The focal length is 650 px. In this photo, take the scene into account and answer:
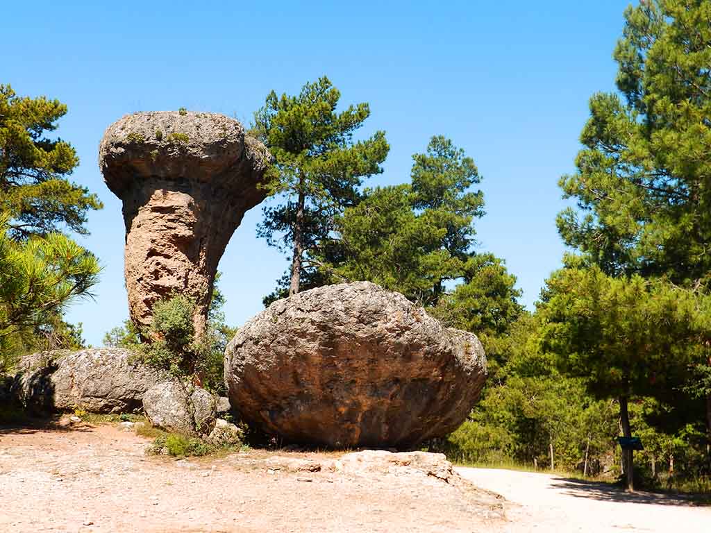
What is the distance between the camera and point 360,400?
543 inches

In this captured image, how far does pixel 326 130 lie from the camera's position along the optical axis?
75.6ft

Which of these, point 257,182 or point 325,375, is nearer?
point 325,375

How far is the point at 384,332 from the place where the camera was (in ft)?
43.2

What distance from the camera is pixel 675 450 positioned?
2166 centimetres

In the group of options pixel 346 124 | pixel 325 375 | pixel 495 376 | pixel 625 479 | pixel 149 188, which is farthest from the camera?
pixel 495 376

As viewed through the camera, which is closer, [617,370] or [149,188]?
[617,370]

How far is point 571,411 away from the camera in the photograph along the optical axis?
78.1 ft

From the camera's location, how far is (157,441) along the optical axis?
1283cm

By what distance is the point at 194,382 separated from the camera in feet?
50.0

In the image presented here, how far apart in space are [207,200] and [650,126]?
42.1 ft

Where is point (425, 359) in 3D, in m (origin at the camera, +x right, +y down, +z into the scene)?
(1.47, 1.97, 13.79)

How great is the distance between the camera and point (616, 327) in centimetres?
1362

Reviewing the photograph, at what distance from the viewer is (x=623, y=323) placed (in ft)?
43.0

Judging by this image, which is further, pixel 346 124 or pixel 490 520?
pixel 346 124

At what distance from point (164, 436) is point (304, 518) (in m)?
5.43

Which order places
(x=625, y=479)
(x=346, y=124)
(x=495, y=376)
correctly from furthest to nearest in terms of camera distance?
1. (x=495, y=376)
2. (x=346, y=124)
3. (x=625, y=479)

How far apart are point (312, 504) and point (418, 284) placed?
47.5ft

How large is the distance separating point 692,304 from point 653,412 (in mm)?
5957

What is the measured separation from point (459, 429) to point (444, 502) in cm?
1472

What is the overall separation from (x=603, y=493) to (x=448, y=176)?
77.2 feet

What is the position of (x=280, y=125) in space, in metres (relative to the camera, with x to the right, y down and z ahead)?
(-2.65, -4.95, 22.98)

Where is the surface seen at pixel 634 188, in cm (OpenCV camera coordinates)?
(637, -179, 1493)
